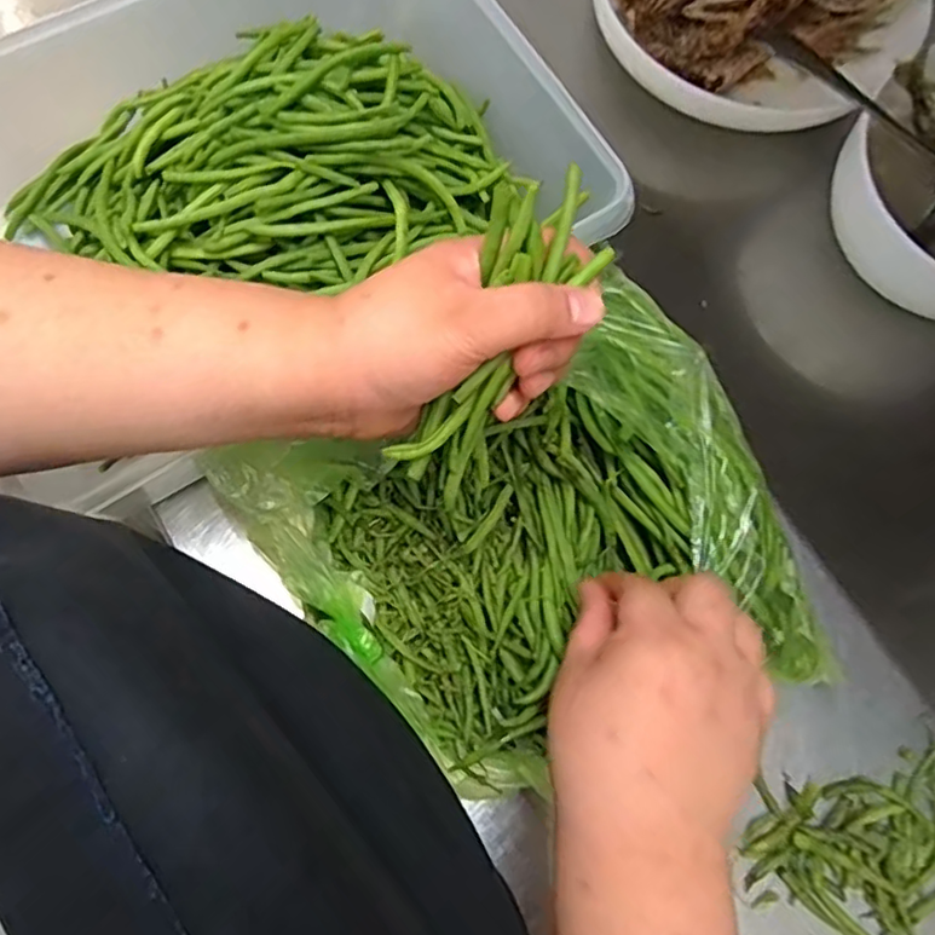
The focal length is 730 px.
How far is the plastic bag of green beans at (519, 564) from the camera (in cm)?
37.6
